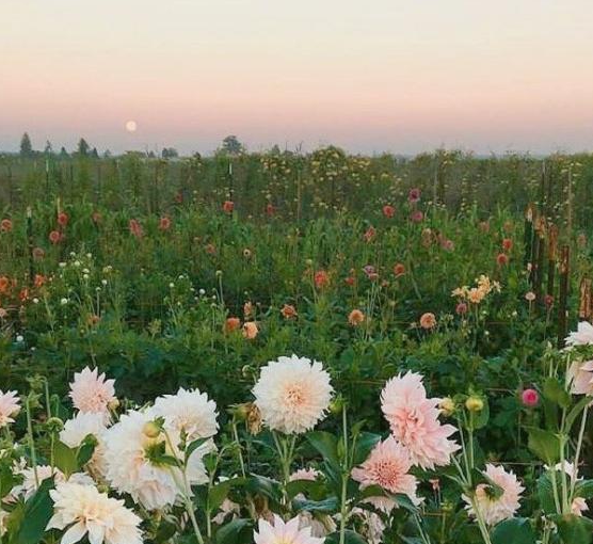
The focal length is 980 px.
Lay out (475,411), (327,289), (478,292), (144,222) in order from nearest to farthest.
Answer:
(475,411) → (478,292) → (327,289) → (144,222)

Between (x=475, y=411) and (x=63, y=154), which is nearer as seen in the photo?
(x=475, y=411)

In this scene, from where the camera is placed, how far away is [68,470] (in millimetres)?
1195

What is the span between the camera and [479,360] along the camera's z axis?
135 inches

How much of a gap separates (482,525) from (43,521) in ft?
1.77

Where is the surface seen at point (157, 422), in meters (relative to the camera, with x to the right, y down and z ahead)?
(-0.16, 0.18, 1.14)

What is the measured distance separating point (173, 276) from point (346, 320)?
1.57 metres

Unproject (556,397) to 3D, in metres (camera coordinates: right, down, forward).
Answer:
(0.33, 0.16, 1.25)

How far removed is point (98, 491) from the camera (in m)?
1.17

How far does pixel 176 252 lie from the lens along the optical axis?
601 cm

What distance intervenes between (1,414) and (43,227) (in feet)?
19.1

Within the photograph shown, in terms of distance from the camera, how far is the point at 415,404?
1276mm

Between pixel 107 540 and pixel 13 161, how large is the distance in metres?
12.2

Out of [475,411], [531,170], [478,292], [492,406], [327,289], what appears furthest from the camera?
[531,170]

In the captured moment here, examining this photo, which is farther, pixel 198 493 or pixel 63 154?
pixel 63 154

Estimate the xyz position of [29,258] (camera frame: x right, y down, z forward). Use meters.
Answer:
(-1.46, -0.07, 5.32)

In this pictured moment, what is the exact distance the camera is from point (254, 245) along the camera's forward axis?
20.2 feet

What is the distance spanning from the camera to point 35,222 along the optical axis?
7.04 metres

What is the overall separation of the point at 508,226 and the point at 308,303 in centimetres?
249

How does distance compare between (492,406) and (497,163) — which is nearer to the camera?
(492,406)

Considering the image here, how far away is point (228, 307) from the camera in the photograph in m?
5.31

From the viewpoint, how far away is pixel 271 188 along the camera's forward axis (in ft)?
33.7

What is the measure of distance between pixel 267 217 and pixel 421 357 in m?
5.65
